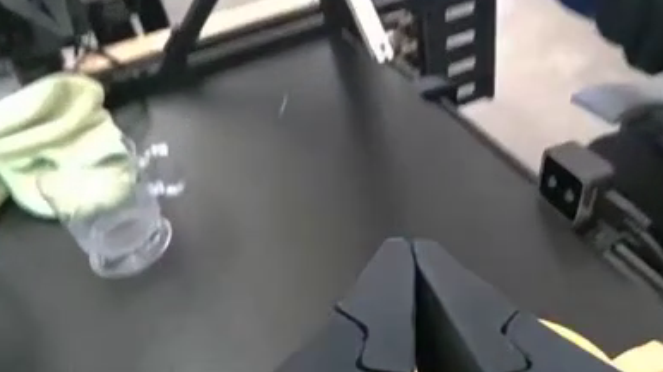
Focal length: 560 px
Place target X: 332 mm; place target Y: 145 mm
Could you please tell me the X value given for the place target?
The X value given for the place target is 332 mm.

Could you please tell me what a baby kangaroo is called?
A joey

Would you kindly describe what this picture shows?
A dark gripper reaches over a dark grey tabletop, with a clear cup-like container and a pale yellow-green cloth on the left and a small camera-like device on the right.

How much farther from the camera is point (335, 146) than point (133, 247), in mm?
85 mm

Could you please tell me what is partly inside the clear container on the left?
A pale yellow-green cloth

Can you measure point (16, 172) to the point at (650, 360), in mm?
548 mm

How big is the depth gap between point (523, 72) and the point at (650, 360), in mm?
1957 mm

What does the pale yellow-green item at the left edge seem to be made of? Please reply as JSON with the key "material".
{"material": "fabric"}

